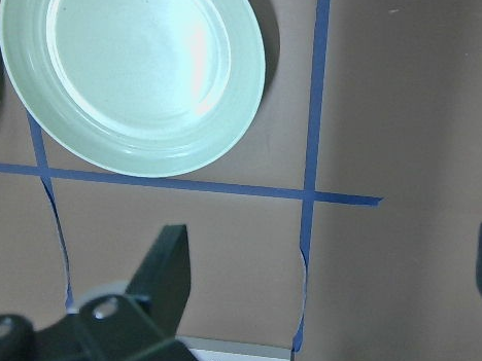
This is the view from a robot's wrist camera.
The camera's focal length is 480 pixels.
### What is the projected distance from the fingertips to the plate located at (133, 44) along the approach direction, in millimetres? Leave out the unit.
221

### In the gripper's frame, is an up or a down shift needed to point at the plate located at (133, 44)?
up

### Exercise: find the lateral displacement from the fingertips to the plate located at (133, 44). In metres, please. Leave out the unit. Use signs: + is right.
-0.142

